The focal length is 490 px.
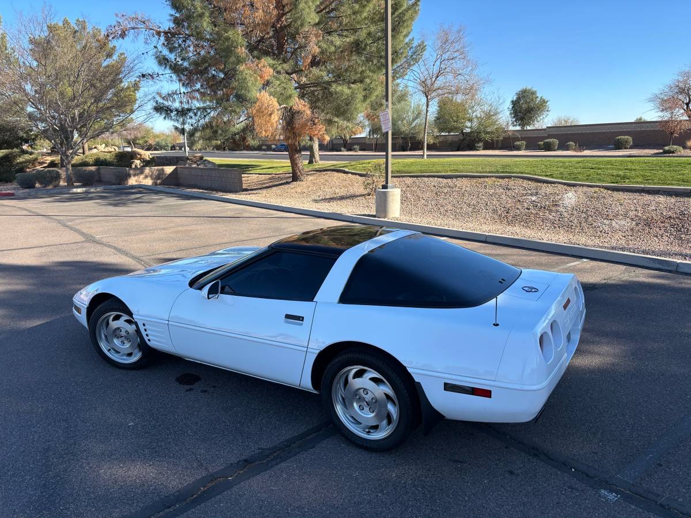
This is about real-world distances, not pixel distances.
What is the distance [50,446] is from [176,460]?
0.89 m

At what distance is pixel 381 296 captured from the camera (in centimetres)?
321

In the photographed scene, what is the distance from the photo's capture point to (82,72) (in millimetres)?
21750

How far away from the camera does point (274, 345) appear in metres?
3.42

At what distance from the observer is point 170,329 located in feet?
12.9

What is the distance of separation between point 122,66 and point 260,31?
8.95 m

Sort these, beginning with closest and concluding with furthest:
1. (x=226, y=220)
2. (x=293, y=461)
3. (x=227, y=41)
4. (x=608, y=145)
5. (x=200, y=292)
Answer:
(x=293, y=461)
(x=200, y=292)
(x=226, y=220)
(x=227, y=41)
(x=608, y=145)

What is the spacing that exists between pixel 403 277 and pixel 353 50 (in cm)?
1758

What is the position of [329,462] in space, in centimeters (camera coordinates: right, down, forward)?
(-10, 126, 305)

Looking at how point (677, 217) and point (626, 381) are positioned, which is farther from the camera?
point (677, 217)

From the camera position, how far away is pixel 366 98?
19.1 m

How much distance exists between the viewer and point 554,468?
9.69 ft

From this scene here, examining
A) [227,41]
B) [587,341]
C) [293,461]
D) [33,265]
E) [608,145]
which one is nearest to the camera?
[293,461]

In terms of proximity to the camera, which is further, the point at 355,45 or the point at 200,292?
the point at 355,45

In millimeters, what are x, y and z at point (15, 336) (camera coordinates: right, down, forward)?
(-3420, 802, 5125)

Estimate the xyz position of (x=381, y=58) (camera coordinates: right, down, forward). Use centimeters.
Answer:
(138, -766, 1895)

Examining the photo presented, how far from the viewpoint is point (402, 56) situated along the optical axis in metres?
20.0

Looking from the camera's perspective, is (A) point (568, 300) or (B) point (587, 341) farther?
(B) point (587, 341)

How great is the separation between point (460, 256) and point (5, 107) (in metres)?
24.6

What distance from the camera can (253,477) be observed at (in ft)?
9.56

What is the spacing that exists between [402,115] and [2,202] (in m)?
42.1

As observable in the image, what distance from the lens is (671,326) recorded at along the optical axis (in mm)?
5098

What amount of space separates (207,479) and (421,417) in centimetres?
131
